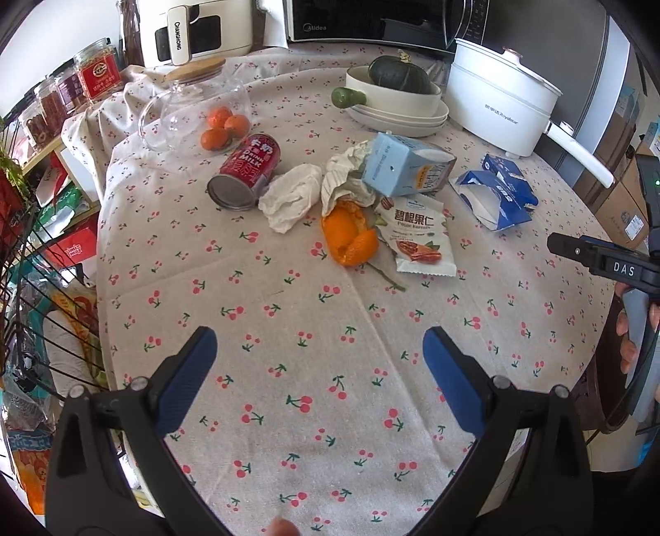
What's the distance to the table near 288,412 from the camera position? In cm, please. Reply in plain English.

Measured from the camera, the table near 288,412 is 14.8 cm away.

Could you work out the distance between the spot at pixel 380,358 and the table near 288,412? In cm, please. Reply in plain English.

The distance separating the spot at pixel 380,358 and the table near 288,412 is roughly 7.6 cm.

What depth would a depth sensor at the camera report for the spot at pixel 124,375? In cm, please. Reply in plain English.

Measured from the camera, the spot at pixel 124,375 is 14.7 cm away.

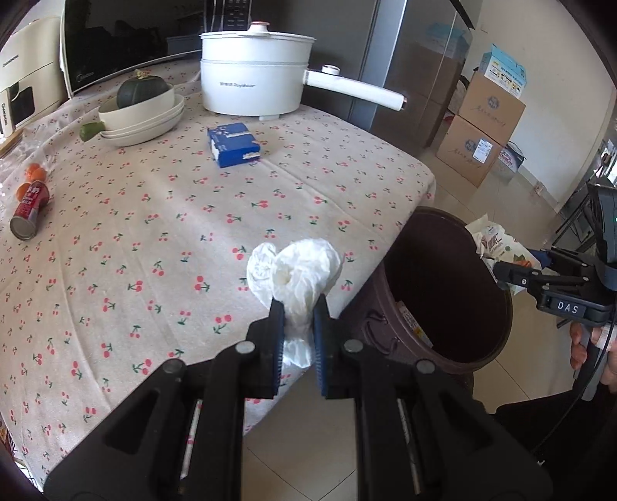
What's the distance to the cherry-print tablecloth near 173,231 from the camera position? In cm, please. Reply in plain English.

Measured from the camera, the cherry-print tablecloth near 173,231 is 22.1 cm away.

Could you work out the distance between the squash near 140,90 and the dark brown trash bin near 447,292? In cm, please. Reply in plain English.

The distance separating the squash near 140,90 and the dark brown trash bin near 447,292 is roughly 67.9 cm.

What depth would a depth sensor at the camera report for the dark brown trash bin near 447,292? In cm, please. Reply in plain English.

Measured from the camera, the dark brown trash bin near 447,292 is 40.3 cm away.

